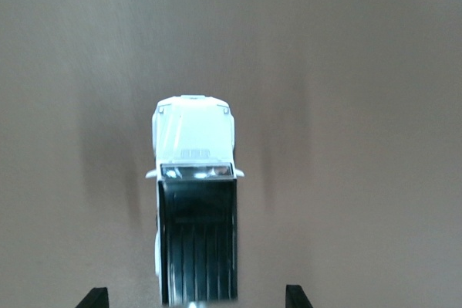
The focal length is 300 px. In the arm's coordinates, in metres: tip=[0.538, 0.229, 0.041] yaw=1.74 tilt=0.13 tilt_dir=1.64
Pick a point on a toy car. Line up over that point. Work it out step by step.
Toy car: pixel (195, 171)
Spot straight below the gripper: (198, 292)
Gap right in the image ≈ -0.001 m
Gap up in the image ≈ 0.067 m
Image right, in the arm's axes = (cos(yaw), sin(yaw)) = (cos(1.74), sin(1.74)) = (-0.168, 0.986)
Image up, in the arm's axes = (-sin(yaw), cos(yaw)) = (-0.986, -0.168)
Move = gap right × image right + gap up × image up = -0.001 × (-0.168, 0.986) + 0.067 × (-0.986, -0.168) = (-0.066, -0.012) m
Goal = tip + move = (0.538, 0.229) + (-0.066, -0.012) = (0.472, 0.217) m
Distance to move = √((-0.066)² + (-0.012)²) = 0.067 m
Lined up already (within 0.02 m)? 0.067 ≥ 0.02, so no
